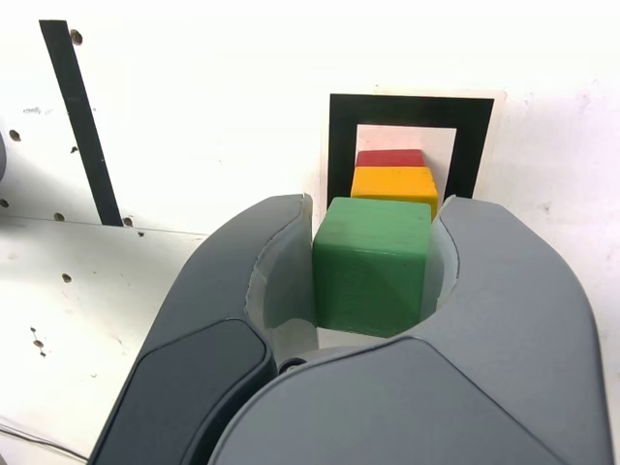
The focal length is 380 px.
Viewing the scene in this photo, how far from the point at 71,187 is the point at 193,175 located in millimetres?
109

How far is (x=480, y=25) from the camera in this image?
0.205 m

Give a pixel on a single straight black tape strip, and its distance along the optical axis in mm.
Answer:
(81, 121), 273 mm

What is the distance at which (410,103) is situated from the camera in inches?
9.06

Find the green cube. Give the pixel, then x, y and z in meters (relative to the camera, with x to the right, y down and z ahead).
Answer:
(371, 263), at (0.021, 0.010, 0.121)

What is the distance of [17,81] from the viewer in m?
0.266

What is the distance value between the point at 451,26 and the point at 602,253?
0.599 feet

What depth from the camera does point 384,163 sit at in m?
0.226

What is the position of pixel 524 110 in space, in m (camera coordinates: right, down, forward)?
(0.129, -0.072, 0.222)

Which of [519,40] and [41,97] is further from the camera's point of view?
[41,97]

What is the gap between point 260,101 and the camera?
24.4 centimetres

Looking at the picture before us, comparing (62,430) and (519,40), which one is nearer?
(519,40)

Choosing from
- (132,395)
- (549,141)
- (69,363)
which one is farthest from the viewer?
(69,363)

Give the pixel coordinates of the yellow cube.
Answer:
(392, 182)

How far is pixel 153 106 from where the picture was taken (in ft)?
0.846

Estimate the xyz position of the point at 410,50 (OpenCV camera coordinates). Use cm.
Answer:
(5.9, -10.5, 21.7)

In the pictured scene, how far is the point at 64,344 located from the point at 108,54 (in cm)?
31.3

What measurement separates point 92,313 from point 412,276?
357 mm

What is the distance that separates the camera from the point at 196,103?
252 millimetres

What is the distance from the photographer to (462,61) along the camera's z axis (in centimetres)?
21.5

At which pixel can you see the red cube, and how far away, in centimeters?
(389, 158), 23.5 centimeters
